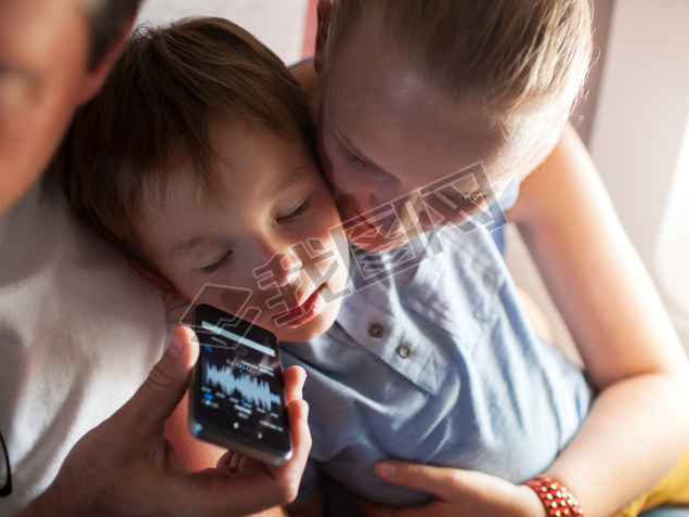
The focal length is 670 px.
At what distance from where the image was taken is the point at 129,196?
0.56m

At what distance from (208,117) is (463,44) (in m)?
0.21

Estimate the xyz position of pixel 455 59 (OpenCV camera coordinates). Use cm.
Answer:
(8, -14, 48)

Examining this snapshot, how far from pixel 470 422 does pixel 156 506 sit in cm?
35

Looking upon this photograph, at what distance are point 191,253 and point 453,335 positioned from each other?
1.00 ft

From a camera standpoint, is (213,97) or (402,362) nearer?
(213,97)

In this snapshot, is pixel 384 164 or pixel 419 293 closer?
pixel 384 164

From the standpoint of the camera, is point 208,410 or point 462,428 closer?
point 208,410

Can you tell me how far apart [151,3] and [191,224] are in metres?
0.41

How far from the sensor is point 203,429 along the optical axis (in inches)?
17.6

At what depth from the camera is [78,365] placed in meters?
0.54

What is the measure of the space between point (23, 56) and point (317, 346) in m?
0.47

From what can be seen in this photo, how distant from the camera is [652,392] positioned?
2.71 ft

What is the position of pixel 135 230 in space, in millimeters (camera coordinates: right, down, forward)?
(-179, -24, 579)

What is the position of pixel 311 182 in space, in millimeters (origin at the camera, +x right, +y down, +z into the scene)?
(-29, -66, 588)

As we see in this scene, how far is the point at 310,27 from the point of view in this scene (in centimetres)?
103

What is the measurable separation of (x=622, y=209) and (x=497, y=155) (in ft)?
2.48

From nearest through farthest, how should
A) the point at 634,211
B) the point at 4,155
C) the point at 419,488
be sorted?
the point at 4,155 → the point at 419,488 → the point at 634,211

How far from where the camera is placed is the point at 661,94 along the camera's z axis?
1079 millimetres

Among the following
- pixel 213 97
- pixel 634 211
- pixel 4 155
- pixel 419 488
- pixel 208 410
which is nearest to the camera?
pixel 4 155

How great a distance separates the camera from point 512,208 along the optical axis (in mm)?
881

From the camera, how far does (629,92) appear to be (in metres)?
1.12

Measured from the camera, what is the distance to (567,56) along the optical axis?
1.68 feet
